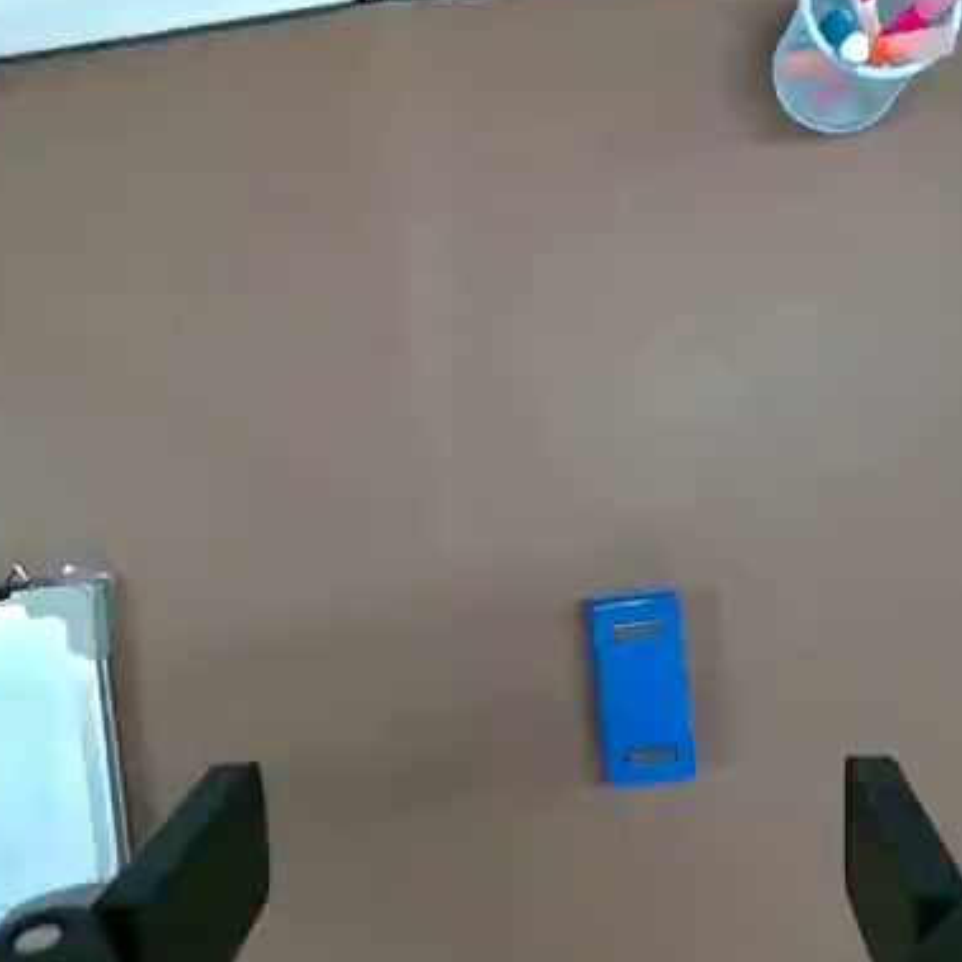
Q: I want to know the distance between the gripper fingertips and the blue eraser seen at (640, 651).
A: 418 mm
